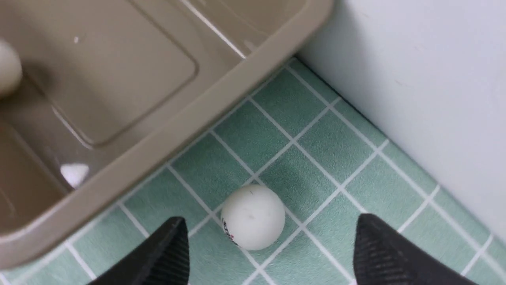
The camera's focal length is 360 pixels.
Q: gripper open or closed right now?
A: It's open, with a wide gap between the two dark fingertips.
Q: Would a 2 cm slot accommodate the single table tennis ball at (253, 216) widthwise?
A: No
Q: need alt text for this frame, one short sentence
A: A white ball lies on a green surface with pale grid lines, beside a brown tray.
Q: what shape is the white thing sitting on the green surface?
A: round, like a ball
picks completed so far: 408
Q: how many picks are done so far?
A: 408 picks
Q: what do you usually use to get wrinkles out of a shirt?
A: an iron
